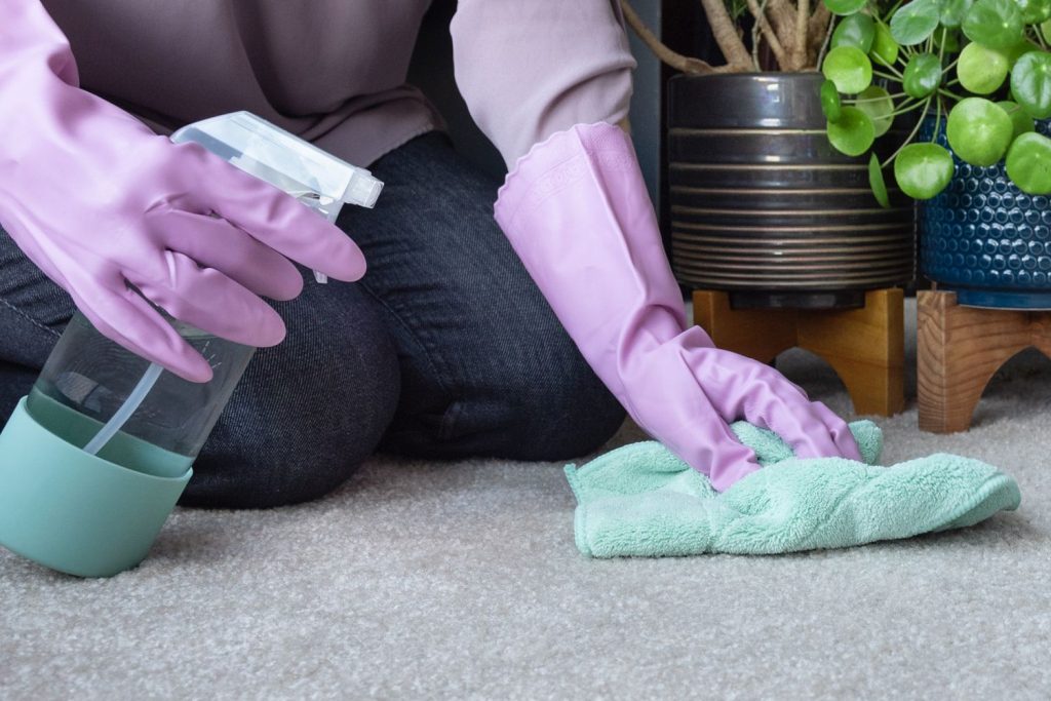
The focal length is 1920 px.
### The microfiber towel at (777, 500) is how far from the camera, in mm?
The depth is 1110mm.

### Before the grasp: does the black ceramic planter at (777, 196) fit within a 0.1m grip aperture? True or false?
False

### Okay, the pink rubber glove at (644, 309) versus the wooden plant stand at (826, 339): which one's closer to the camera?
The pink rubber glove is nearer.

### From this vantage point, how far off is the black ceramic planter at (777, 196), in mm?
The black ceramic planter at (777, 196) sits about 1479mm away.

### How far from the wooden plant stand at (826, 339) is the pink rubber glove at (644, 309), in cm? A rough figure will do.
Looks like 39cm.

